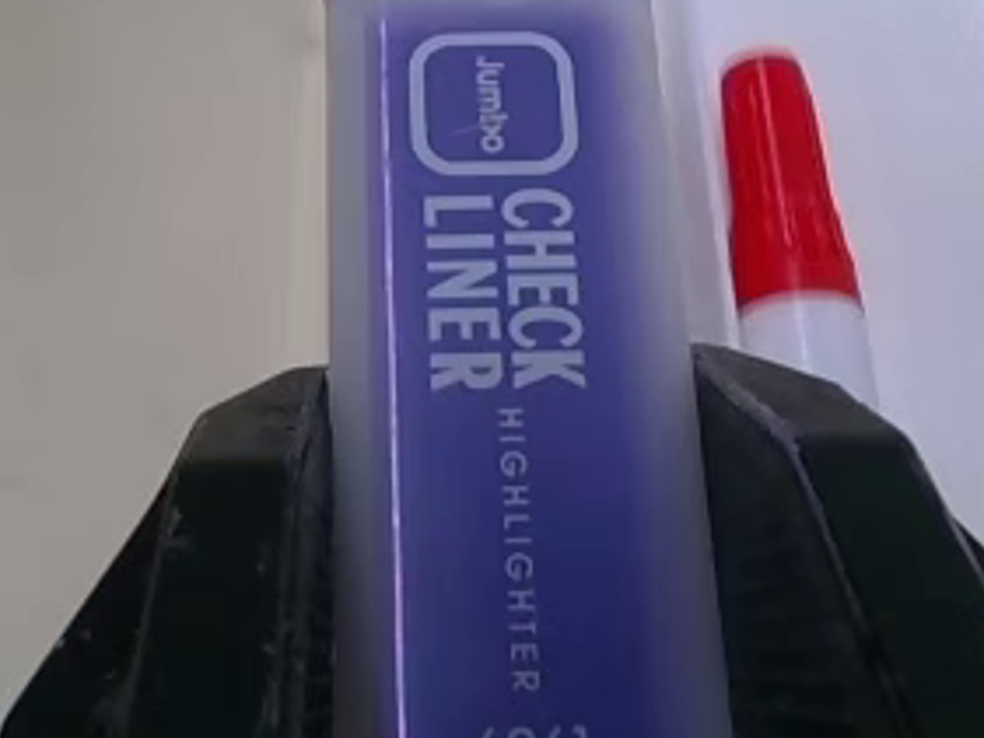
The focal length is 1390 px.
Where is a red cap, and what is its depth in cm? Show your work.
Pixel: (786, 236)
Opposite edges: (728, 181), (829, 175)
Apparent size = √((829 - 728)² + (181 - 175)²) = 101 px
True size ≈ 1.2 cm
Distance from the camera = focal length · true size / apparent size = 1390 · 1.2 / 101 = 16.5 cm
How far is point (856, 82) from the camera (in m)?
0.176
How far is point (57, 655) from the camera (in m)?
0.068
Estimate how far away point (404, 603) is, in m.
0.083
